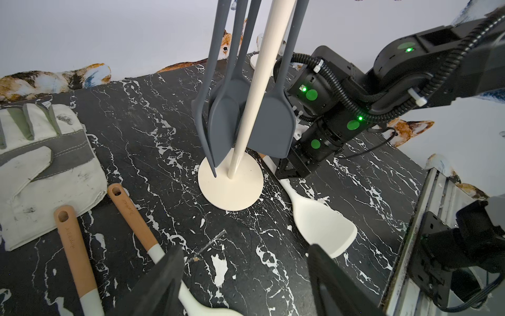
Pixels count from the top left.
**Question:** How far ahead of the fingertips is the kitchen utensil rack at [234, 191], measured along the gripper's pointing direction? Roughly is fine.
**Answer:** That'd be 22 centimetres.

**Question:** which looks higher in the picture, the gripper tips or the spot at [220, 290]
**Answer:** In the picture, the gripper tips appear higher than the spot at [220, 290].

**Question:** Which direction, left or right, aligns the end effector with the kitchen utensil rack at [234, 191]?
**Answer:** Confirmed: left.

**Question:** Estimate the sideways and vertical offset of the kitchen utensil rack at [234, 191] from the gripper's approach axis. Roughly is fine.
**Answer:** Move the gripper 3 centimetres left and 13 centimetres down.

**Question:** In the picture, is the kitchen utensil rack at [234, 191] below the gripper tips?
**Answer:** No.

